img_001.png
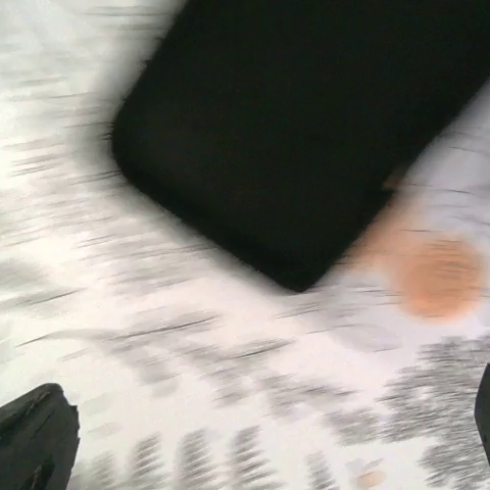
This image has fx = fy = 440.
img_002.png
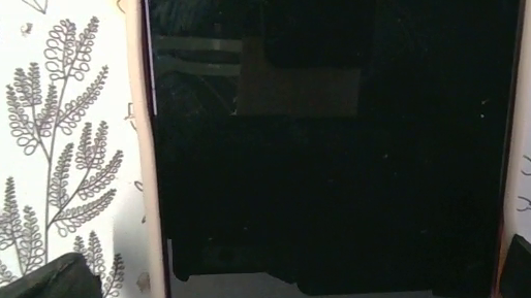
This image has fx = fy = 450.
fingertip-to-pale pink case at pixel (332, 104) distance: 1.5 in
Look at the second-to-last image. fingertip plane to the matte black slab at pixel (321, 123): 2.0 in
